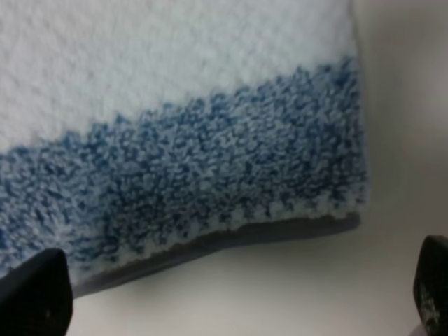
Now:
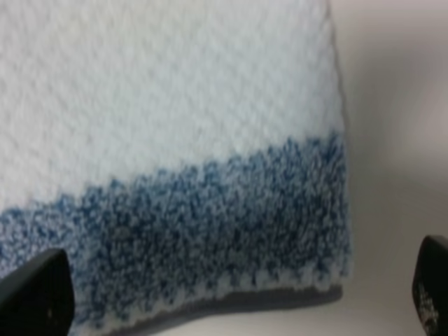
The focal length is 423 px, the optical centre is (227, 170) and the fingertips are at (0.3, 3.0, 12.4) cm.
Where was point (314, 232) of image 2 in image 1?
[328, 160]
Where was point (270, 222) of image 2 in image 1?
[282, 153]
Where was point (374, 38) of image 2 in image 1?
out of view
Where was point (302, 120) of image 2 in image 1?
[312, 46]
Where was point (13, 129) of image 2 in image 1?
[13, 68]
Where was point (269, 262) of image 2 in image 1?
[283, 193]
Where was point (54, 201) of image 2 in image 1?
[59, 139]
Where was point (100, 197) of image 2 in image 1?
[106, 133]
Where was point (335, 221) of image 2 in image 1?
[350, 149]
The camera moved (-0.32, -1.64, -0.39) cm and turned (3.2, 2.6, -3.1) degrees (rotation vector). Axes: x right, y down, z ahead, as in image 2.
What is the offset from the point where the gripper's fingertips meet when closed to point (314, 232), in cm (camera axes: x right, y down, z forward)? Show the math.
Match in image 1: (328, 160)
Lens distortion: small
Corrected for the turn = (328, 160) rotated by (-3.2, -2.6, 3.1) degrees = (308, 189)
Shift in y = 189 - 232 = -43 px
Pixels from centre = 189 - 170 = 19 px
Depth = (focal length * move down - pixels from centre * move ahead) / shift = (423 * (-1.64) - 19 * (-0.39)) / (-43) = (-693.72 - (-7.41)) / (-43) = -686.31 / (-43) = 16.0 cm
Right of the camera = (x - centre x) * depth / focal length = (314 - 227) * 16.0 / 423 = 3.3 cm
Down from the camera = (y - centre y) * depth / focal length = (232 - 170) * 16.0 / 423 = 2.3 cm
Offset = (right, down, depth) - fingertips = (3.3, 2.3, 16.0) - (0.3, 3.0, 12.4) = (3.0, -0.7, 3.6) cm
Would closing now pinch that exact spot? no
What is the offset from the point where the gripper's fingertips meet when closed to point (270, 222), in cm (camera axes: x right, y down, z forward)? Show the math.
Match in image 1: (282, 153)
Lens distortion: small
Corrected for the turn = (282, 153) rotated by (-3.2, -2.6, 3.1) degrees = (263, 179)
Shift in y = 179 - 222 = -43 px
Pixels from centre = 179 - 170 = 9 px
Depth = (focal length * move down - pixels from centre * move ahead) / shift = (423 * (-1.64) - 9 * (-0.39)) / (-43) = (-693.72 - (-3.51)) / (-43) = -690.21 / (-43) = 16.1 cm
Right of the camera = (x - centre x) * depth / focal length = (270 - 227) * 16.1 / 423 = 1.6 cm
Down from the camera = (y - centre y) * depth / focal length = (222 - 170) * 16.1 / 423 = 2.0 cm
Offset = (right, down, depth) - fingertips = (1.6, 2.0, 16.1) - (0.3, 3.0, 12.4) = (1.3, -1.0, 3.7) cm
Would closing now pinch that exact spot? no
